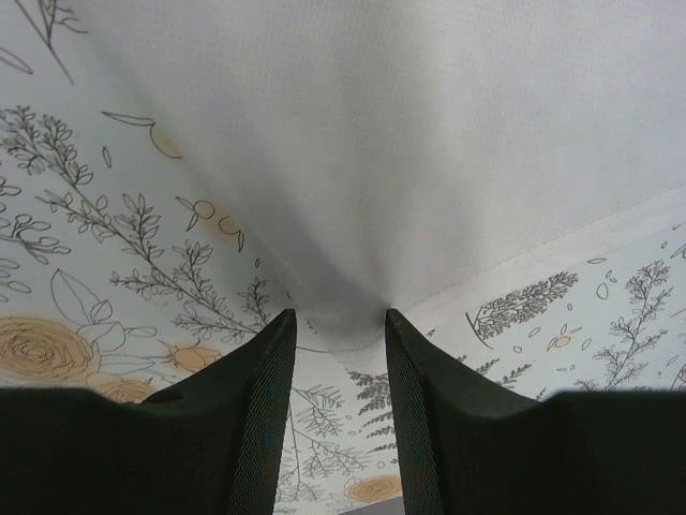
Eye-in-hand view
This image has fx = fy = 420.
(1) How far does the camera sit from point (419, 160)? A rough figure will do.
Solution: 0.12 m
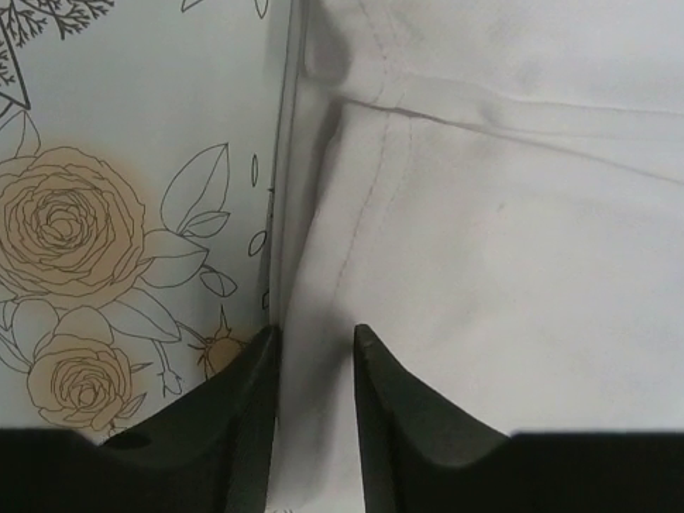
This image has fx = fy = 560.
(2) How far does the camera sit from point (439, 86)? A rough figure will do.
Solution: 0.14 m
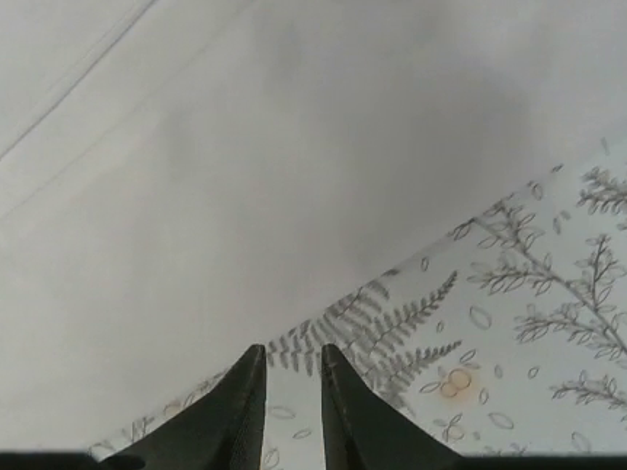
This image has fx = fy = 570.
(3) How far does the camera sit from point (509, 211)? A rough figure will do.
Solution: 0.20 m
